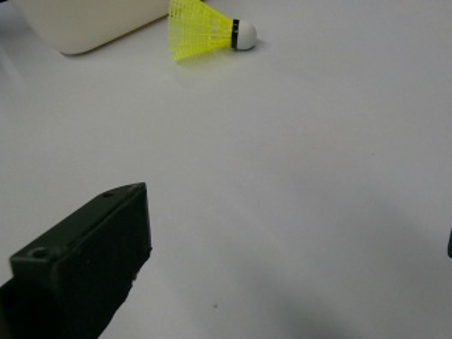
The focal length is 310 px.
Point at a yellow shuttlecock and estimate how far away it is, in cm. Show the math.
Pixel: (205, 31)
Endpoints: (168, 30), (254, 30)
Apparent size = 254 - 168 = 86 px
Physical size ≈ 8.2 cm
Depth = focal length · physical size / apparent size = 310 · 8.2 / 86 = 29.6 cm
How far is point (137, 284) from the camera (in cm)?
16.6
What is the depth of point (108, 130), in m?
0.25
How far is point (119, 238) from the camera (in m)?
0.06
